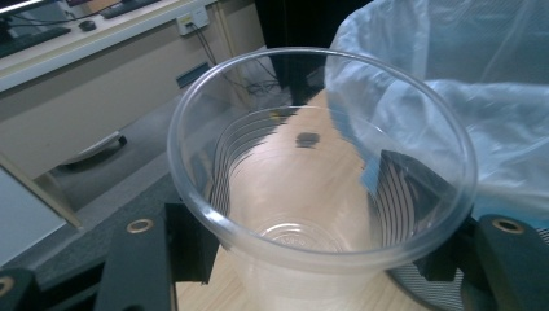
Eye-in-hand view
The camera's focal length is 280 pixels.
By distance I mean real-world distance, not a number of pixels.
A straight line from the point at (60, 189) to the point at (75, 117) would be 0.6 m long.
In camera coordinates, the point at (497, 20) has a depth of 0.3 m.
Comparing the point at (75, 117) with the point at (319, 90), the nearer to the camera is the point at (319, 90).
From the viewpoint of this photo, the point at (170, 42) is 1.4 m away.
